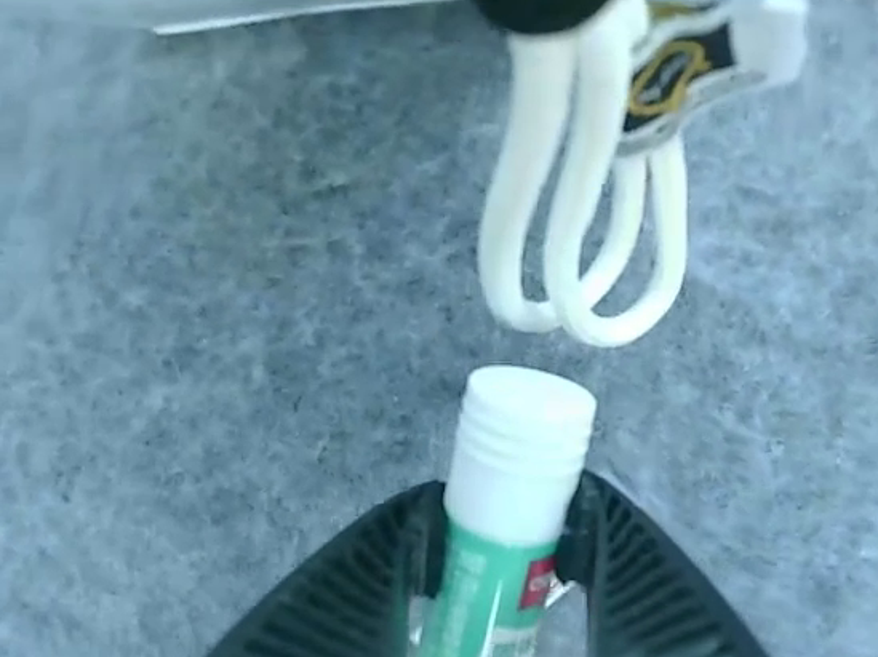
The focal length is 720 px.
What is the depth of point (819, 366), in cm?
16.7
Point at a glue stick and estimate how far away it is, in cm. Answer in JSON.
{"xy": [528, 419], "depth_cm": 10.9}
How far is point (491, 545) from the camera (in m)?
0.113
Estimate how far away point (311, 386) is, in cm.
19.1
